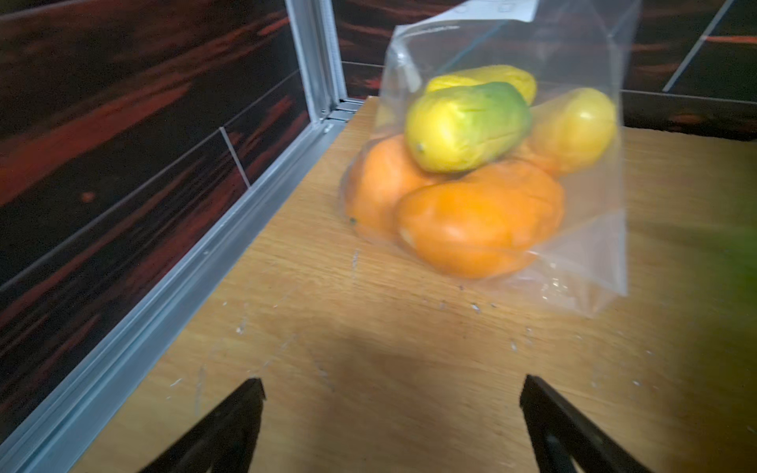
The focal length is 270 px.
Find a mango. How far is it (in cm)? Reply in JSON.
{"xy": [466, 122], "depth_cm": 14.8}
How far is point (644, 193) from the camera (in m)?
0.269
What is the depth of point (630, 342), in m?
0.178
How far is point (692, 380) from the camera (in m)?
0.163
